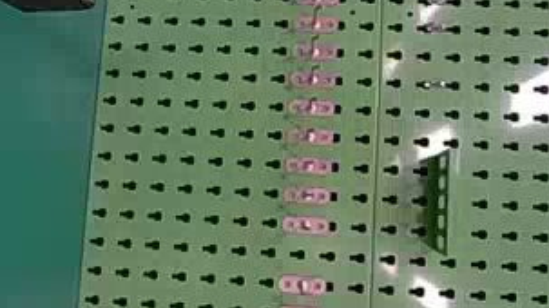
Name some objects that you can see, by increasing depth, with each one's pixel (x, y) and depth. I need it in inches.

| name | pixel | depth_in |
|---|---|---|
| pink plastic object | [292, 285] | 25.5 |
| pink plastic object | [308, 194] | 25.9 |
| pink plastic object | [292, 223] | 26.0 |
| pink plastic object | [314, 136] | 26.3 |
| pink plastic object | [294, 165] | 26.3 |
| pink plastic object | [305, 107] | 26.5 |
| pink plastic object | [303, 78] | 26.6 |
| pink plastic object | [316, 51] | 26.7 |
| pink plastic object | [305, 24] | 26.9 |

